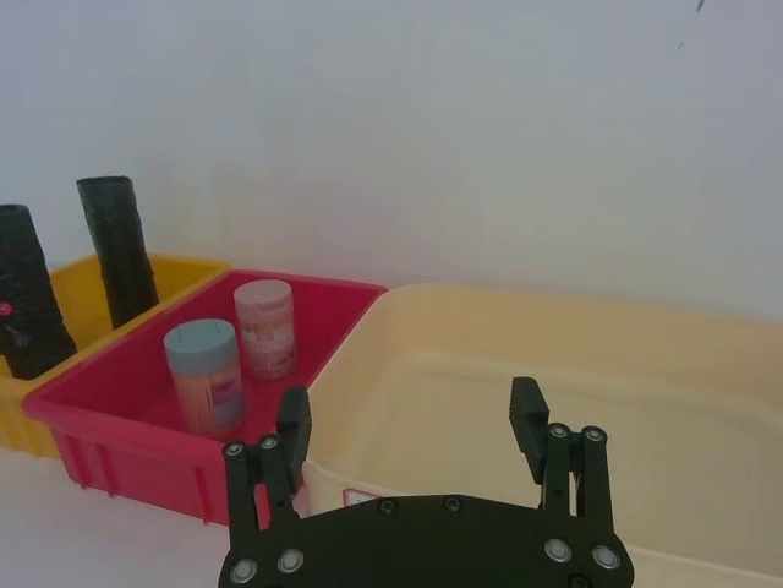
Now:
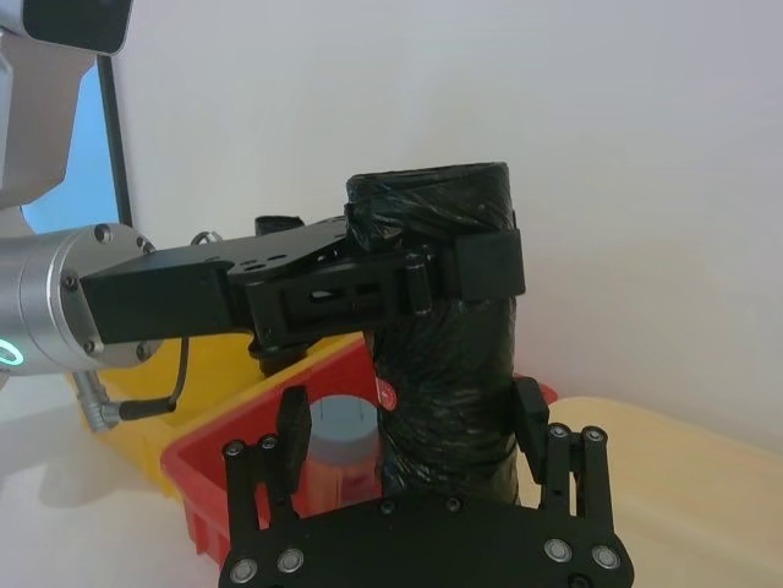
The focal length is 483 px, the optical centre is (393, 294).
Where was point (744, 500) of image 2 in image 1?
[531, 332]
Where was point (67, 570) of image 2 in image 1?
out of view
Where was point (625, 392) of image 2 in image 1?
[445, 279]
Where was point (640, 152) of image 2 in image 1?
[416, 74]
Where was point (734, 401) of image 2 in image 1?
[519, 265]
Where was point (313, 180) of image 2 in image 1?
[133, 142]
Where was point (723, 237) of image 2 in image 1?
[487, 136]
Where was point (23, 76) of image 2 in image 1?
out of view
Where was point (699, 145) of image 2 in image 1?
[456, 63]
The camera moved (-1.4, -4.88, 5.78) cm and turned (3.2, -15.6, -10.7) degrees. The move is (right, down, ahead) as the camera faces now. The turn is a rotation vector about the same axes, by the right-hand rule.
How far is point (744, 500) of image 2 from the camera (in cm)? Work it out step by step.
Match in image 1: (531, 332)
Lens distortion: small
Without the rotation = (531, 332) rotated by (-3.2, 15.6, 10.7) degrees = (676, 408)
Parallax in y = 408 - 500 = -92 px
Pixels from centre = 408 - 294 = 114 px
Depth = (focal length * move down - pixels from centre * move ahead) / parallax = (483 * (-4.88) - 114 * 5.78) / (-92) = (-2357.04 - 658.92) / (-92) = -3015.96 / (-92) = 32.8 cm
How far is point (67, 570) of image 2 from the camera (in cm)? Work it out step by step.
Match in image 1: out of view, so can't triangulate
Depth by eye: about 29.1 cm
